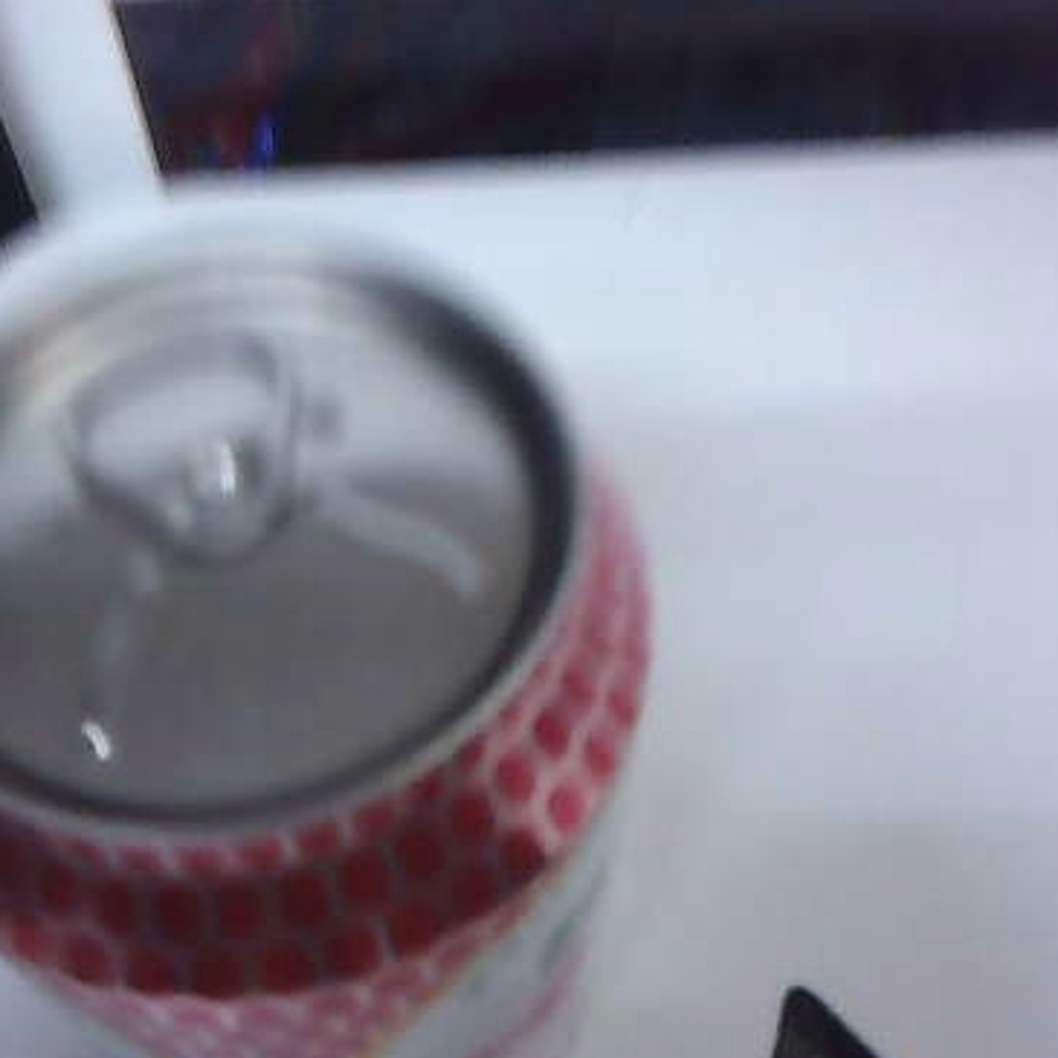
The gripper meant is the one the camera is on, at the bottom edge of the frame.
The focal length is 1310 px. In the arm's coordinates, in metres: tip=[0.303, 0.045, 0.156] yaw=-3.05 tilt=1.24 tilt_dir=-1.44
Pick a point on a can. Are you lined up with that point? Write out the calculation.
Can: pixel (247, 731)
Spot straight below the gripper: (252, 1007)
Error right in the image ≈ 0.002 m
Error up in the image ≈ 0.014 m
Image right, in the arm's axes = (cos(yaw), sin(yaw)) = (cos(-3.05), sin(-3.05)) = (-0.996, -0.091)
Image up, in the arm's axes = (-sin(yaw), cos(yaw)) = (0.091, -0.996)
Move = error right * image right + error up * image up = 0.002 * (-0.996, -0.091) + 0.014 * (0.091, -0.996) = (-0.001, -0.014) m
New position = tip + move = (0.303, 0.045) + (-0.001, -0.014) = (0.302, 0.031) m
Length of the move = sqrt((-0.001)^2 + (-0.014)^2) = 0.014 m
Lined up (within 0.02 m)? 0.014 < 0.02, so yes
